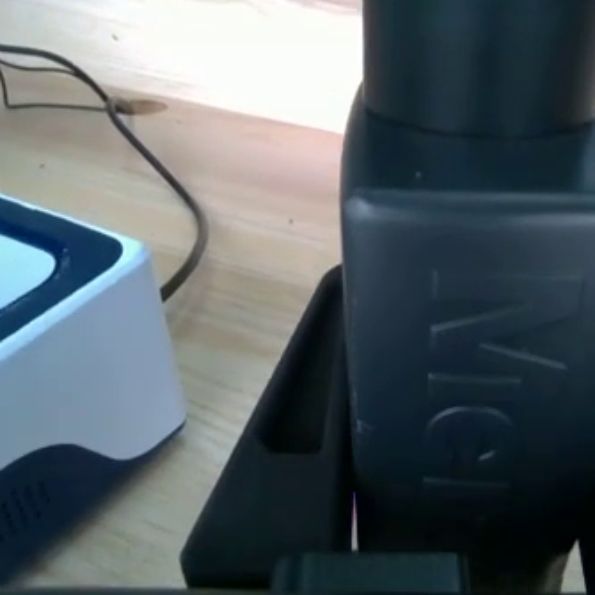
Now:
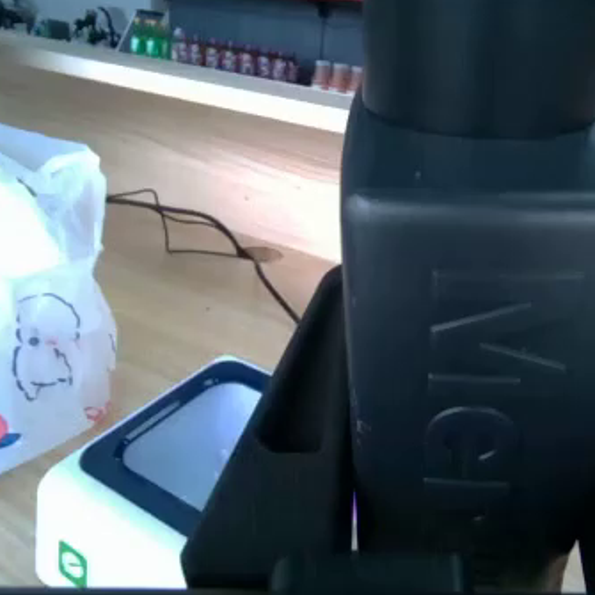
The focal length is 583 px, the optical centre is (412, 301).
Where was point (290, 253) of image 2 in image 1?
[178, 104]
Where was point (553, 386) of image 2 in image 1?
on the gripper
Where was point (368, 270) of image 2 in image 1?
on the gripper
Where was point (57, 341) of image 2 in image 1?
out of view
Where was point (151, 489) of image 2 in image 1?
out of view
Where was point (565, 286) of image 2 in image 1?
on the gripper
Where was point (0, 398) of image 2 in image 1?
out of view
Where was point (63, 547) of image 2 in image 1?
out of view
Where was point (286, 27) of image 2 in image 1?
out of view
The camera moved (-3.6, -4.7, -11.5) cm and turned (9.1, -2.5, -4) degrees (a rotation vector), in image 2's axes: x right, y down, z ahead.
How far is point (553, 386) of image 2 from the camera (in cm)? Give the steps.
Same point in image 1: it moves with the camera, so can't triangulate
Depth ≈ 7.1 cm
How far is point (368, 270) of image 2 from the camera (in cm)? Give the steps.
Same point in image 1: it moves with the camera, so can't triangulate
Depth ≈ 6.3 cm
